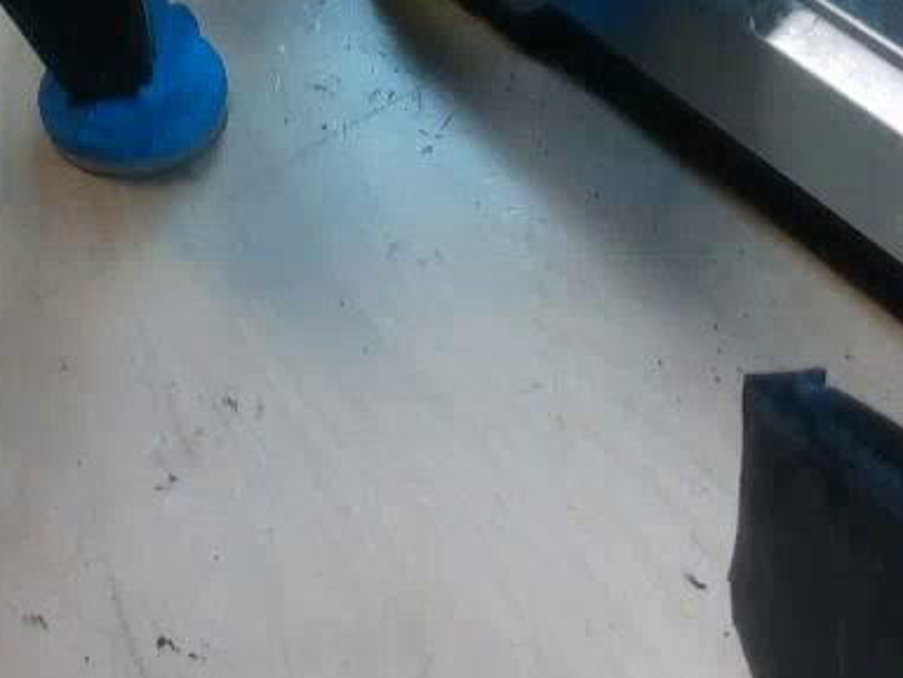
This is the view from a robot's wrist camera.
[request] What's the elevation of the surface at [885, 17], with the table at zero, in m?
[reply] It's 0.057 metres up.
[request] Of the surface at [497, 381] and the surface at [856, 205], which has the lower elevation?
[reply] It's the surface at [497, 381].
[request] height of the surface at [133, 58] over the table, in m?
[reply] Its height is 0.048 metres.
